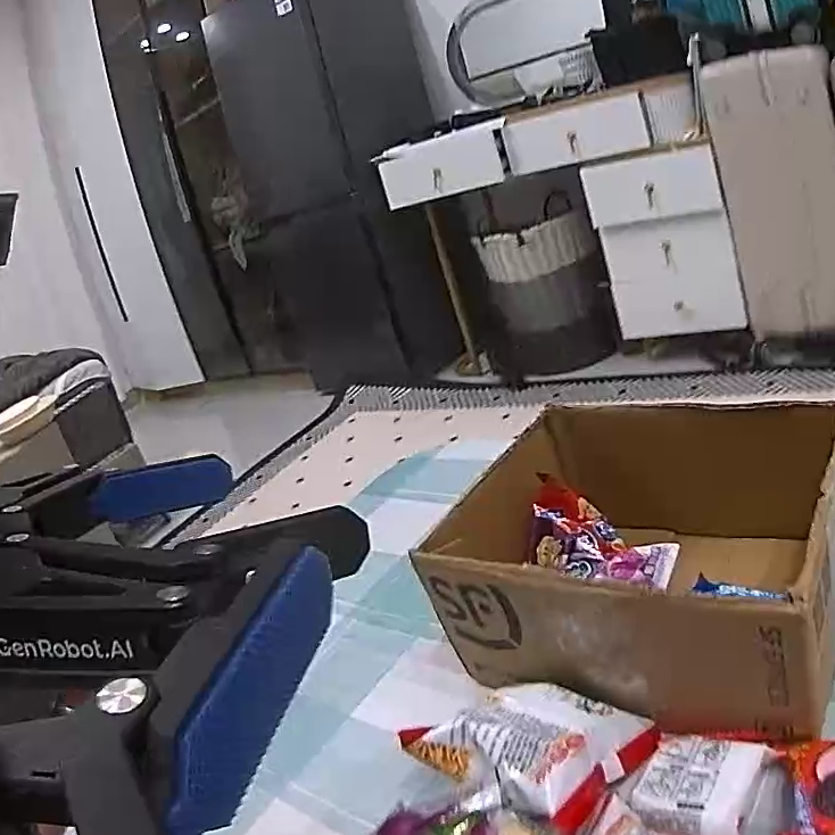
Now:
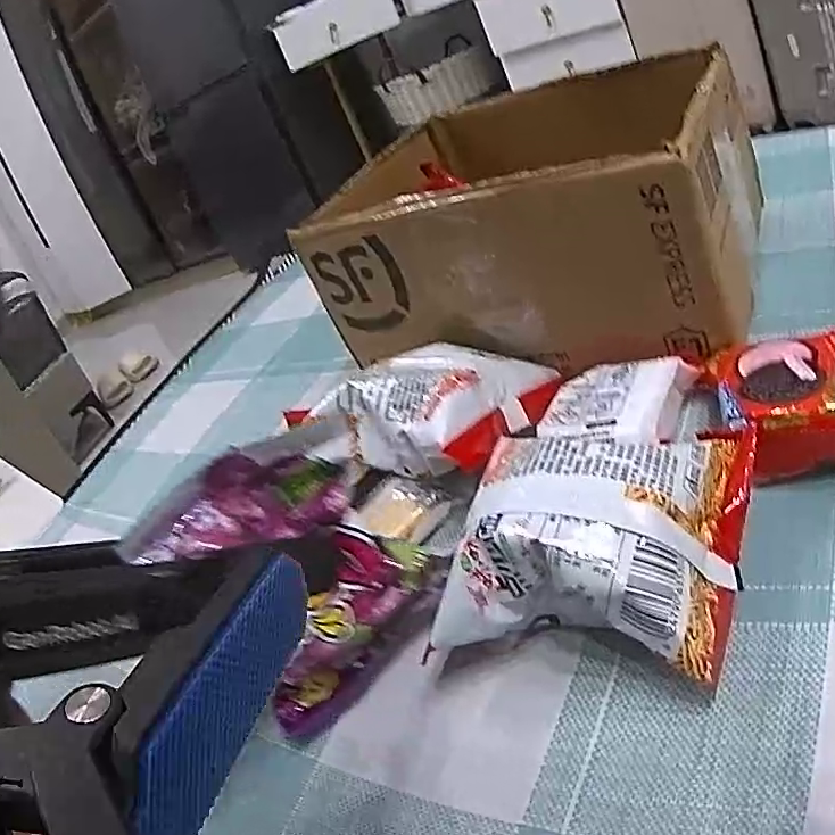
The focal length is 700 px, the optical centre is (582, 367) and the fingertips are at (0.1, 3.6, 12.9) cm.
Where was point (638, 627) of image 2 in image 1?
out of view
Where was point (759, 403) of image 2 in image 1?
[829, 817]
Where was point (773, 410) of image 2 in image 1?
out of view
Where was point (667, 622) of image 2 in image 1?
out of view
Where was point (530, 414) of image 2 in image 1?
[626, 767]
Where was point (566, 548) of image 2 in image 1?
out of view
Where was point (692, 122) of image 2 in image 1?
[814, 548]
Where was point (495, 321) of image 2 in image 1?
[603, 676]
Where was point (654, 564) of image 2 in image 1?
out of view
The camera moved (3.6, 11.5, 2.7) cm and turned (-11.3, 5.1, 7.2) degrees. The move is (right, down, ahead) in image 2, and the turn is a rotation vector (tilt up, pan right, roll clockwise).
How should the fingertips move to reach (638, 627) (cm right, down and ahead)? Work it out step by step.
Same point in image 1: out of view, so can't triangulate
Estimated depth ≈ 19.9 cm
Right of the camera ≈ 1.7 cm
Down from the camera ≈ 7.8 cm
Offset = (right, down, depth) − fingertips = (1.7, 7.8, 19.9) − (0.1, 3.6, 12.9) = (1.6, 4.2, 7.0) cm
Between the fingers? no
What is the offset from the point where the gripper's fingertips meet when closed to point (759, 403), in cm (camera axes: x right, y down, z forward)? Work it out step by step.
Same point in image 1: (829, 817)
Lens distortion: too large to triangulate
Estimated depth ≈ 25.9 cm
Right of the camera ≈ 6.7 cm
Down from the camera ≈ 1.3 cm
Offset = (right, down, depth) − fingertips = (6.7, 1.3, 25.9) − (0.1, 3.6, 12.9) = (6.6, -2.3, 13.0) cm
Between the fingers? no
